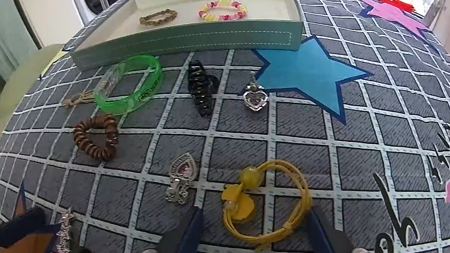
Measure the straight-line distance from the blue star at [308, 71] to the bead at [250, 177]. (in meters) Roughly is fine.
0.12 m.

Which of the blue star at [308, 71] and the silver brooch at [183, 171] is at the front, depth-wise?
The silver brooch.

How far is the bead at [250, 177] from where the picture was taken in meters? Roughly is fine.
0.13 m.

